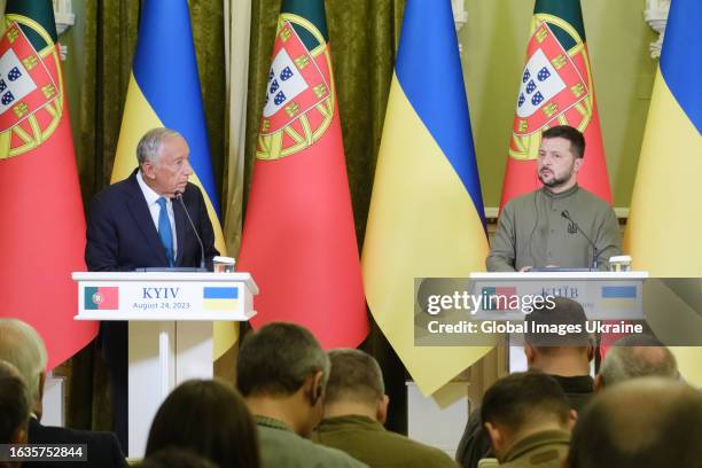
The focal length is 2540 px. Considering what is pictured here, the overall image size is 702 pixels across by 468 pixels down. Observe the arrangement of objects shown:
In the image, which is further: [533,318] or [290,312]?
[290,312]

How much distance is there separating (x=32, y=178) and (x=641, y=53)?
3779mm

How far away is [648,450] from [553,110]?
9190 millimetres

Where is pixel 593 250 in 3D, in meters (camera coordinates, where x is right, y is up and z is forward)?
(1.09, -0.07, 11.37)

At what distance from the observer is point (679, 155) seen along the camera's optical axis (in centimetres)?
1251

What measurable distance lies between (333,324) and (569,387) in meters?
5.05

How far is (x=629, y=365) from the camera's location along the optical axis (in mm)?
6574

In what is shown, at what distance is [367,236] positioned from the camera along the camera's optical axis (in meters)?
12.9

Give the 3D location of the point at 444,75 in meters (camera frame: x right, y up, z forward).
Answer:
(0.48, 0.81, 12.93)

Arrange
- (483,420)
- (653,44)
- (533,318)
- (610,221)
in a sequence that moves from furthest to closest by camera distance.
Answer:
(653,44) > (610,221) > (533,318) > (483,420)

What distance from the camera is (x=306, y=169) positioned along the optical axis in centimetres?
1276

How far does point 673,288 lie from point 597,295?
7.40 ft

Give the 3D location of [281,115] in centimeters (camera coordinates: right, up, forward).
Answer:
(-35, 59, 1272)

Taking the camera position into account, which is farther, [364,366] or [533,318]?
[533,318]

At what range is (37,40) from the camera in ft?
41.6

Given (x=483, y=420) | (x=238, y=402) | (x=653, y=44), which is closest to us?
(x=238, y=402)

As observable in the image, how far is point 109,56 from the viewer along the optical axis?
14.0m

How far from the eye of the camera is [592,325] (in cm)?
1003

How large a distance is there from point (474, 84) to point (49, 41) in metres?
2.73

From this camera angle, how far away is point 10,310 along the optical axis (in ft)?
40.1

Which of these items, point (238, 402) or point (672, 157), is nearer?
point (238, 402)

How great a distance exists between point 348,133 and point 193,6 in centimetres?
112

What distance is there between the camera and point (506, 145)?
565 inches
